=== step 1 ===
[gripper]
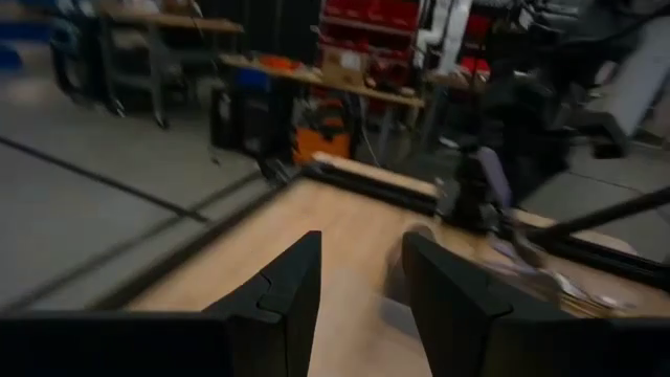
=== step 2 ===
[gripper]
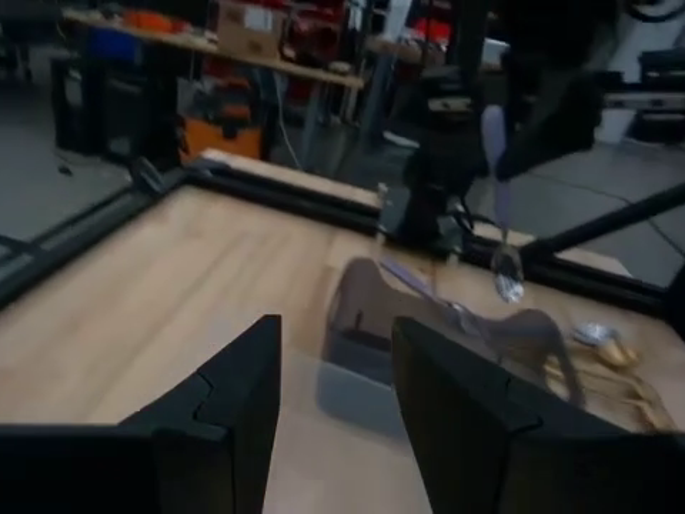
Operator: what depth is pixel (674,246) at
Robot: 3.68 meters
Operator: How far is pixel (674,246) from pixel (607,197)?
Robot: 0.81 meters
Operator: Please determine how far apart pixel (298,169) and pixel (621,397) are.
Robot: 2.72 meters
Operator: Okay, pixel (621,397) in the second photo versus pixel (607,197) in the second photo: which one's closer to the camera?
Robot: Pixel (621,397) in the second photo
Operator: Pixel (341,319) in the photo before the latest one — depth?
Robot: 0.41 meters
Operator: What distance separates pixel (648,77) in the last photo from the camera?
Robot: 0.30 meters
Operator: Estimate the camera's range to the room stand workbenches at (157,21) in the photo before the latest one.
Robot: 3.02 meters
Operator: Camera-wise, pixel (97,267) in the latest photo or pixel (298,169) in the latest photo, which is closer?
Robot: Pixel (97,267) in the latest photo
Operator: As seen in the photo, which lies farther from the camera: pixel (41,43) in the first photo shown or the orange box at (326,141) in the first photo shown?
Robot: Pixel (41,43) in the first photo shown
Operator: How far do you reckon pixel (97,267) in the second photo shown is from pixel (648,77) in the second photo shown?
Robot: 0.49 meters
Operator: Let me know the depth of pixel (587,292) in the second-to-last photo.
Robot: 0.54 meters
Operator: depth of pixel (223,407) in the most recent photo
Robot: 0.06 meters
